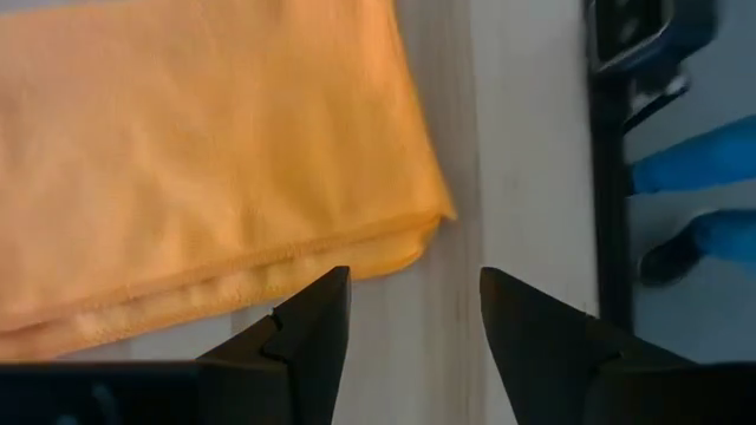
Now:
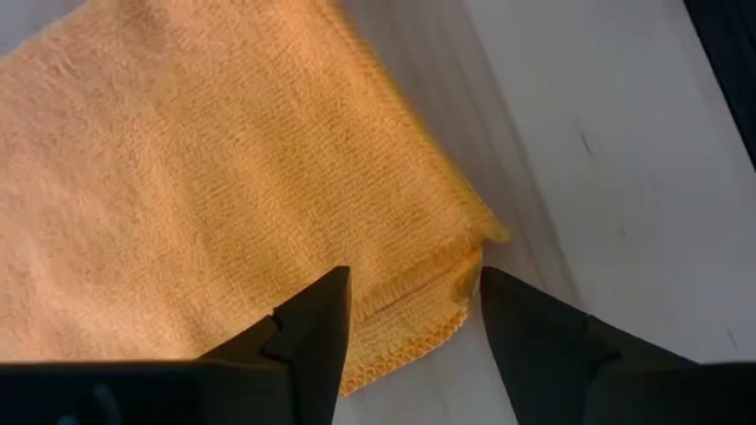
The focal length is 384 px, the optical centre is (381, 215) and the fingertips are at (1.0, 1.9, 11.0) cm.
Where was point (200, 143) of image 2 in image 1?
[286, 96]
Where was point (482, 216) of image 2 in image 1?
[445, 199]
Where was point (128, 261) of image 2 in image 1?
[210, 154]
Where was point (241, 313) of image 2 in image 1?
[280, 211]
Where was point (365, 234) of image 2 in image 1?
[373, 189]
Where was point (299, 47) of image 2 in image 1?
[370, 56]
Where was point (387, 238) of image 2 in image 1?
[385, 196]
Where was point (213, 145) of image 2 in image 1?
[294, 101]
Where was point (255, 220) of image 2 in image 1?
[308, 157]
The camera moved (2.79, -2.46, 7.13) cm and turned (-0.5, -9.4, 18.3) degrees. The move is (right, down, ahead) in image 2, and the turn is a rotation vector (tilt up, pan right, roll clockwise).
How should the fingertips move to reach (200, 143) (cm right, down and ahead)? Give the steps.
Same point in image 1: (286, 96)
Lens distortion: small
Without the rotation = (286, 96) rotated by (0.5, 9.4, -18.3) degrees = (318, 121)
Disparity in x = 318 - 200 = 118 px
Pixels from centre = 318 - 381 = -63 px
Depth = (focal length · move right - pixels from centre · move ahead) / disparity = (384 · 2.79 - (-63) · 7.13) / 118 = (1071.36 - (-449.19)) / 118 = 1520.55 / 118 = 12.9 cm
Right of the camera = (x - centre x) · depth / focal length = (200 - 381) · 12.9 / 384 = -6.1 cm
Down from the camera = (y - centre y) · depth / focal length = (143 - 215) · 12.9 / 384 = -2.4 cm
Offset = (right, down, depth) - fingertips = (-6.1, -2.4, 12.9) - (1.0, 1.9, 11.0) = (-7.1, -4.3, 1.9) cm
Would the fingertips close on that exact spot? no
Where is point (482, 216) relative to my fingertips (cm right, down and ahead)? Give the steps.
Same point in image 1: (445, 199)
Lens distortion: small
Without the rotation = (445, 199) rotated by (0.5, 9.4, -18.3) degrees = (502, 165)
Disparity in y = 165 - 216 = -51 px
Pixels from centre = 165 - 215 = -50 px
Depth = (focal length · move down - pixels from centre · move ahead) / disparity = (384 · (-2.46) - (-50) · 7.13) / (-51) = (-944.64 - (-356.5)) / (-51) = -588.14 / (-51) = 11.5 cm
Right of the camera = (x - centre x) · depth / focal length = (482 - 381) · 11.5 / 384 = 3.0 cm
Down from the camera = (y - centre y) · depth / focal length = (216 - 215) · 11.5 / 384 = 0.0 cm
Offset = (right, down, depth) - fingertips = (3.0, 0.0, 11.5) - (1.0, 1.9, 11.0) = (2.0, -1.9, 0.5) cm
Would the fingertips close on that exact spot? maybe
